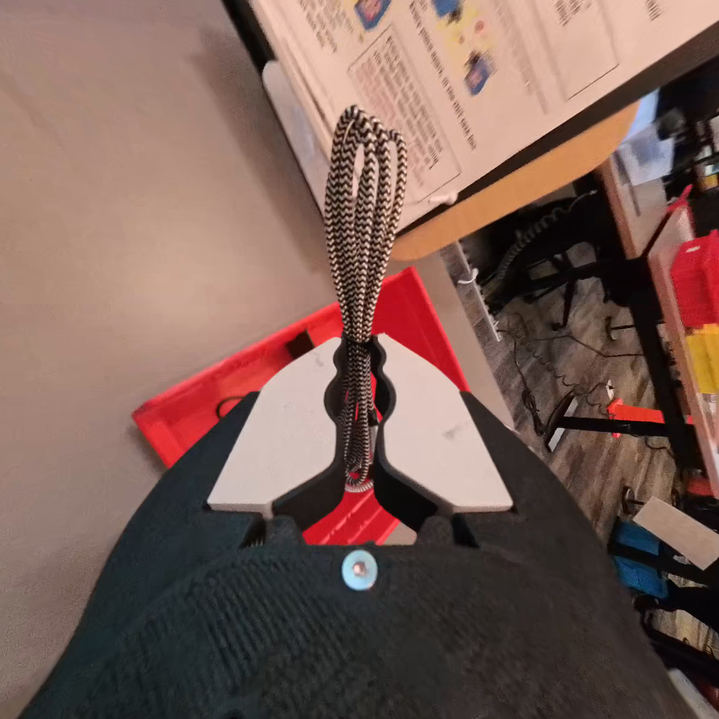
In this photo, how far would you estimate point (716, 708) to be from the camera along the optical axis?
267.7 cm

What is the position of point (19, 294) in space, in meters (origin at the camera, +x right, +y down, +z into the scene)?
(-0.263, -0.050, 0.233)

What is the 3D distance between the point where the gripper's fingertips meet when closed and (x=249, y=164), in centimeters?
32.3

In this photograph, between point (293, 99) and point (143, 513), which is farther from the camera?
point (293, 99)

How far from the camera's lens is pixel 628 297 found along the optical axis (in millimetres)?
1299

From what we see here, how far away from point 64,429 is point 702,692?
5.071 metres

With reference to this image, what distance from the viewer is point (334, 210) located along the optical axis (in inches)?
4.26

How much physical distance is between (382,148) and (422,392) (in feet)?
0.263

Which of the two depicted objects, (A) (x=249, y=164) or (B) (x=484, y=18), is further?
(A) (x=249, y=164)

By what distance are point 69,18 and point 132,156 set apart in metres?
0.121

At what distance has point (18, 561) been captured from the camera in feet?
0.723

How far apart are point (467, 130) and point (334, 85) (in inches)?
4.94

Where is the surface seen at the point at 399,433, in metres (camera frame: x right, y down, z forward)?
(0.011, 0.020, 0.081)

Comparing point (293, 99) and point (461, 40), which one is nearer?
point (461, 40)

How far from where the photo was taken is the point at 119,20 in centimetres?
28.9

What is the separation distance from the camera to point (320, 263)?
38.8cm

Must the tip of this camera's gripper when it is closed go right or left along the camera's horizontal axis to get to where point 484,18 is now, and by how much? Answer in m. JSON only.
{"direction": "right", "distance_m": 0.094}

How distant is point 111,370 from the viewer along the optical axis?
0.261 metres

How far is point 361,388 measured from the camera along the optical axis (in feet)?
0.462

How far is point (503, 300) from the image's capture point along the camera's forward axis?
1.793 metres

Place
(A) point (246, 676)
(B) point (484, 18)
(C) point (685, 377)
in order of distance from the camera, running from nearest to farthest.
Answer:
1. (A) point (246, 676)
2. (B) point (484, 18)
3. (C) point (685, 377)

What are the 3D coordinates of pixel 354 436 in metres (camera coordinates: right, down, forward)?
(-0.003, 0.038, 0.150)

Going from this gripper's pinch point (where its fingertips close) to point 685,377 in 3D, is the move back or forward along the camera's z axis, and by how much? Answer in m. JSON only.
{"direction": "forward", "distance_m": 1.087}

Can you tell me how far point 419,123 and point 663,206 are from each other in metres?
1.963

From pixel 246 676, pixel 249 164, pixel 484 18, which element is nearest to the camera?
pixel 246 676

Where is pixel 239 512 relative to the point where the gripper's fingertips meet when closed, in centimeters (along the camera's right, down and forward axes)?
(-2.5, 4.0, -8.2)

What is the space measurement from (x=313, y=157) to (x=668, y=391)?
5.905 feet
